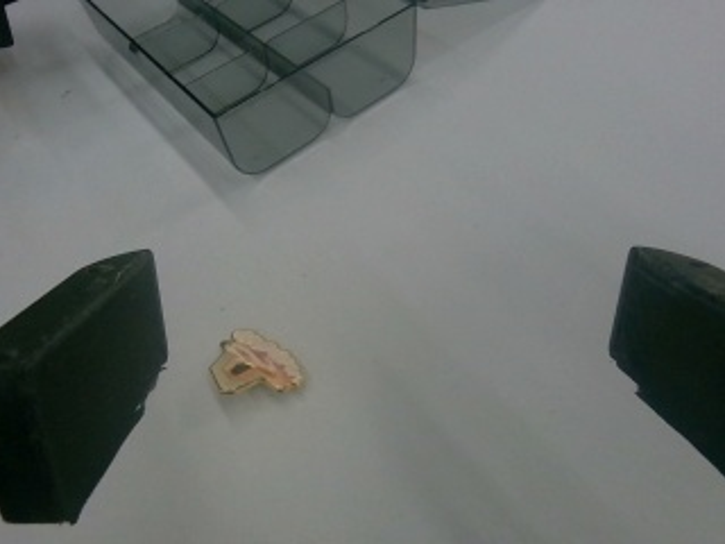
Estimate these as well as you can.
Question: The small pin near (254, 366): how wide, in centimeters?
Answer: 3.2 cm

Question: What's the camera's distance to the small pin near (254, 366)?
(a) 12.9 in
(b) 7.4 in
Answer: b

